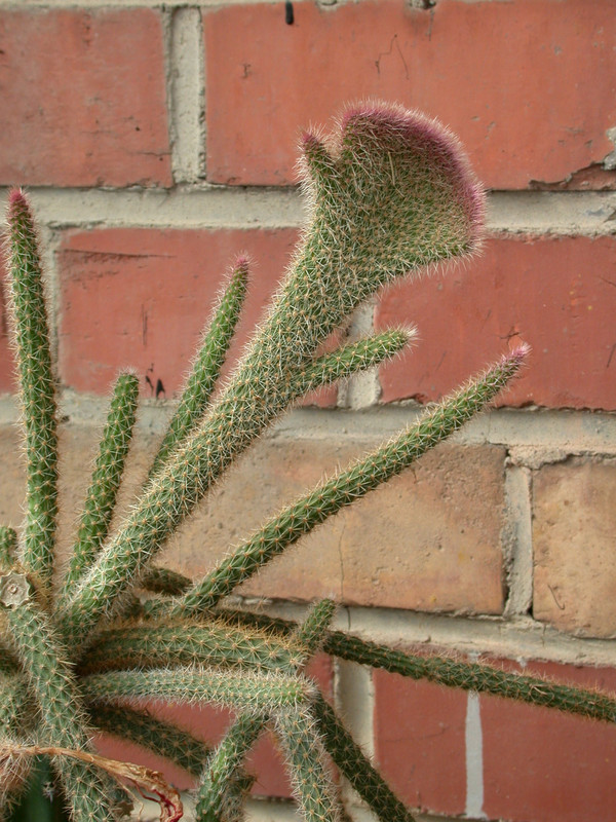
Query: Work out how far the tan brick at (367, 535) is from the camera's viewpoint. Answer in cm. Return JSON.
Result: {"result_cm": 58.0}
